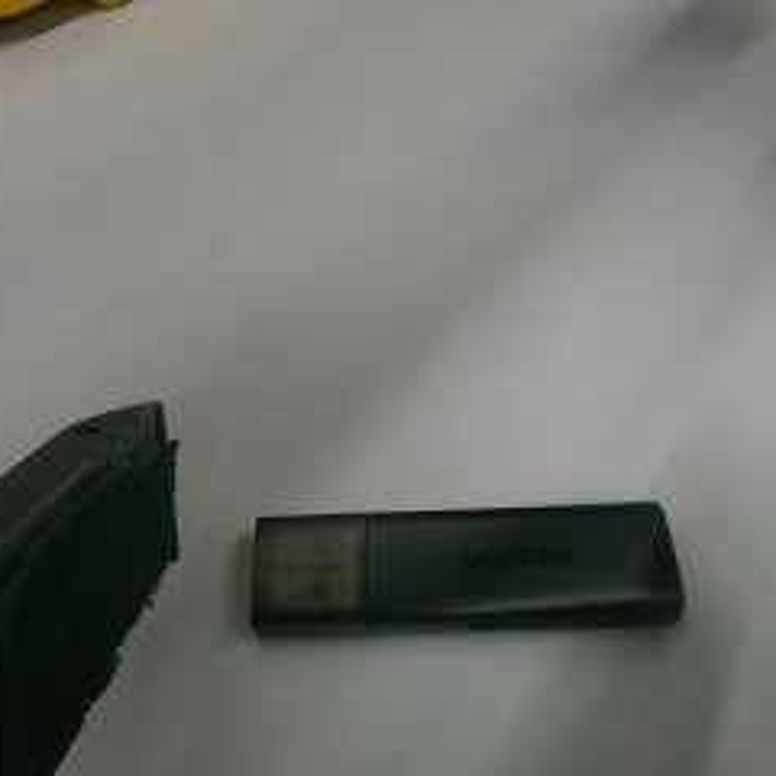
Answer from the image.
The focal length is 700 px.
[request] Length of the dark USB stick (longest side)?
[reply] 6.1 centimetres
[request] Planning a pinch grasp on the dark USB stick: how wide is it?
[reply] 1.6 centimetres
